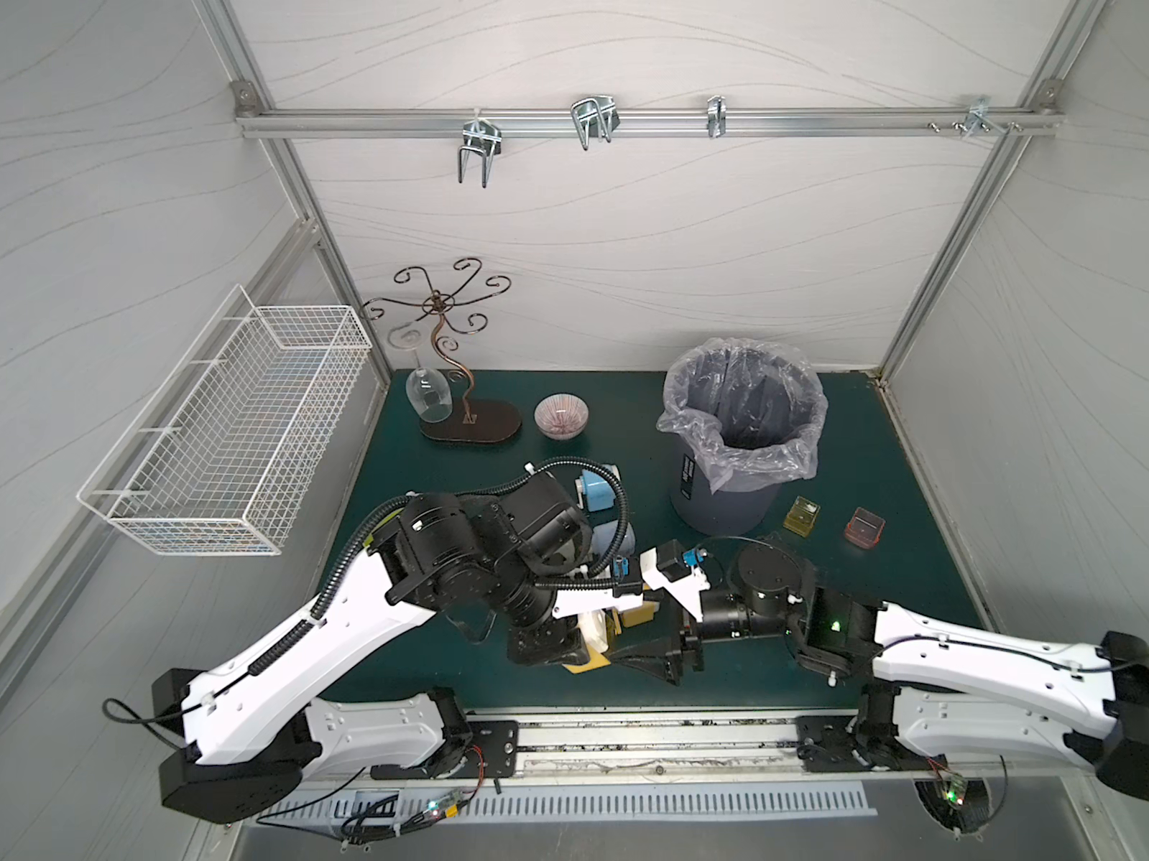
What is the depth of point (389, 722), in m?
0.570
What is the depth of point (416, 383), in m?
0.893
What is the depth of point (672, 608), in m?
0.599
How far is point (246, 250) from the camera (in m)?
0.812
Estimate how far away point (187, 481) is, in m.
0.651
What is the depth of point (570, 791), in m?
0.722
